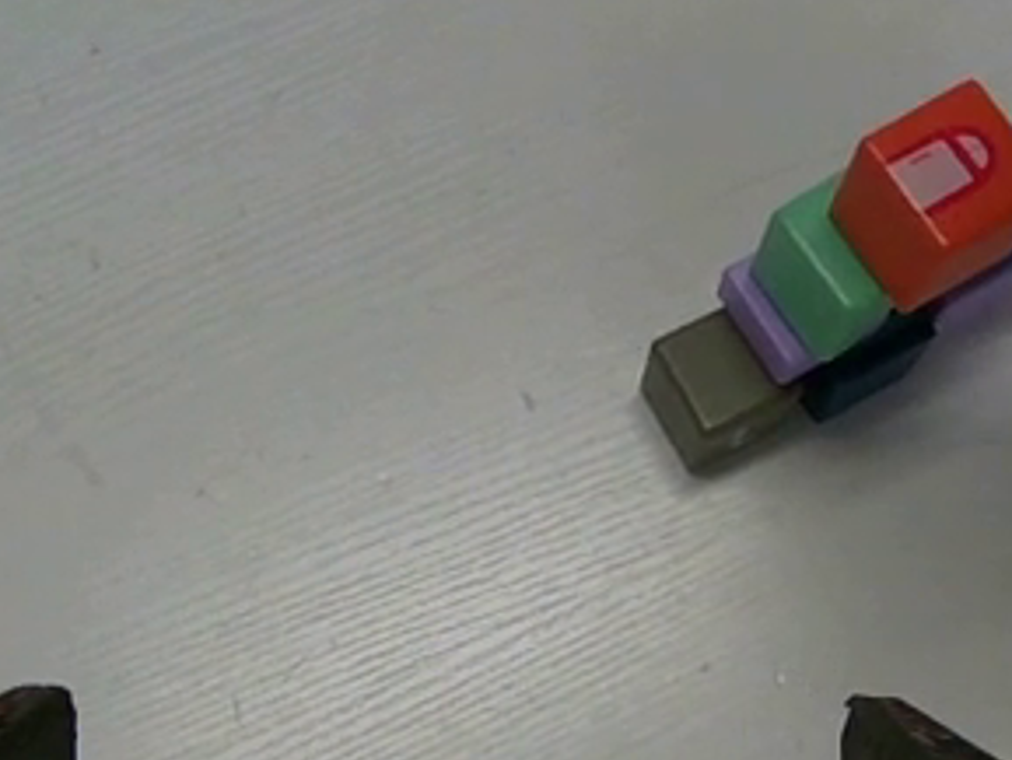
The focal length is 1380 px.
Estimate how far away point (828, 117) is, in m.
0.393
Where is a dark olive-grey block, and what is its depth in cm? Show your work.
Pixel: (716, 401)
Opposite edges: (678, 330), (750, 446)
Size in the image = √((750 − 678)² + (446 − 330)²) = 137 px
Real size ≈ 3.5 cm
Distance = focal length × real size / size in the image = 1380 × 3.5 / 137 = 35.3 cm
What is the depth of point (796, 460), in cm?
36.8
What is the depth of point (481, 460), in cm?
36.9
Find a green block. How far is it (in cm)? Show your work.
Pixel: (810, 267)
Opposite edges: (785, 208), (860, 339)
Size in the image = √((860 − 785)² + (339 − 208)²) = 151 px
Real size ≈ 3.4 cm
Distance = focal length × real size / size in the image = 1380 × 3.4 / 151 = 31.1 cm
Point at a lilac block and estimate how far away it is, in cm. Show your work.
Pixel: (747, 302)
Opposite edges: (726, 270), (798, 377)
Size in the image = √((798 − 726)² + (377 − 270)²) = 129 px
Real size ≈ 3.2 cm
Distance = focal length × real size / size in the image = 1380 × 3.2 / 129 = 34.2 cm
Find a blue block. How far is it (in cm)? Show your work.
Pixel: (842, 383)
Opposite edges: (804, 408), (933, 324)
Size in the image = √((933 − 804)² + (408 − 324)²) = 154 px
Real size ≈ 3.8 cm
Distance = focal length × real size / size in the image = 1380 × 3.8 / 154 = 34.1 cm
